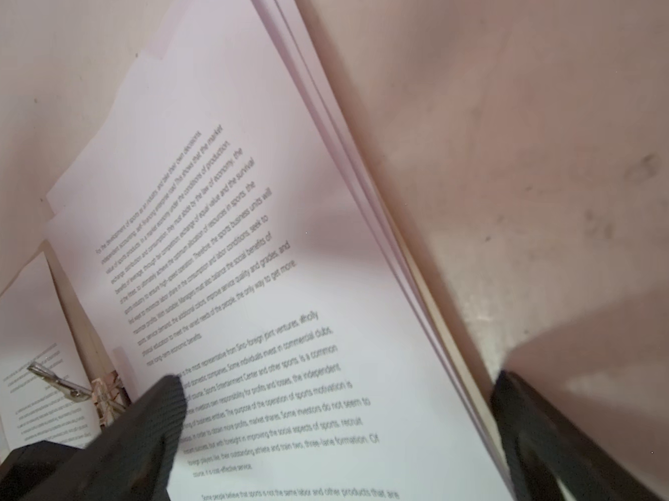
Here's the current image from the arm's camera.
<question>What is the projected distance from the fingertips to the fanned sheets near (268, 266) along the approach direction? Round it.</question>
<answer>0.05 m.</answer>
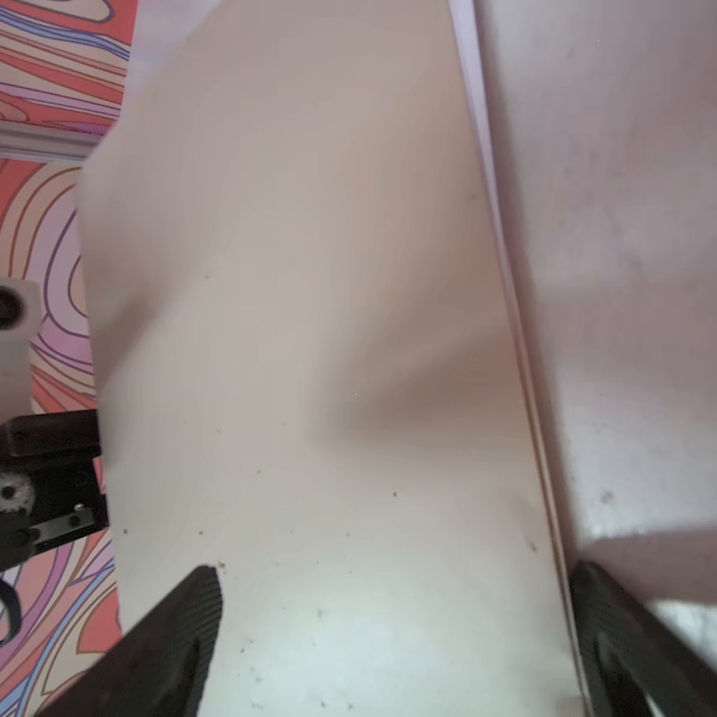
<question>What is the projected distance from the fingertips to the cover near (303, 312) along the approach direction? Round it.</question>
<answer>0.06 m.</answer>
